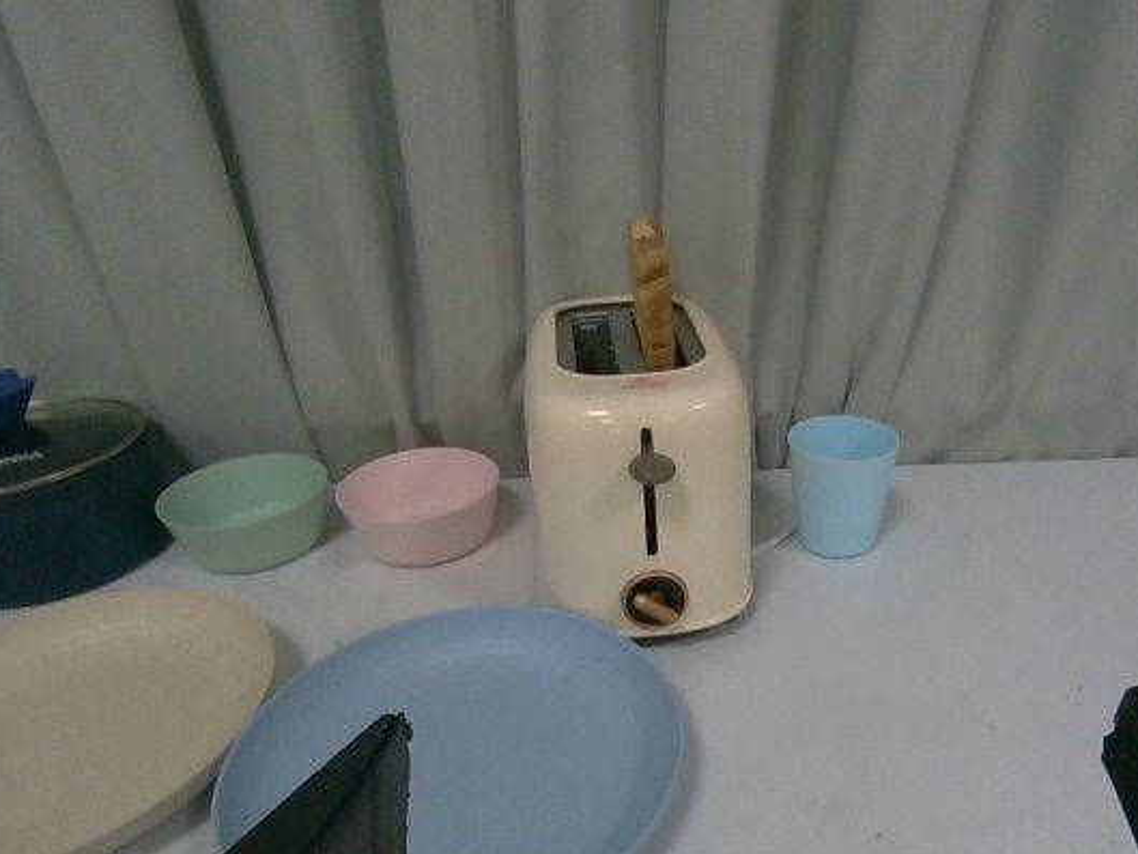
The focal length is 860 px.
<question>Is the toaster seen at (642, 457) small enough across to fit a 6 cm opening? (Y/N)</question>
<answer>N</answer>
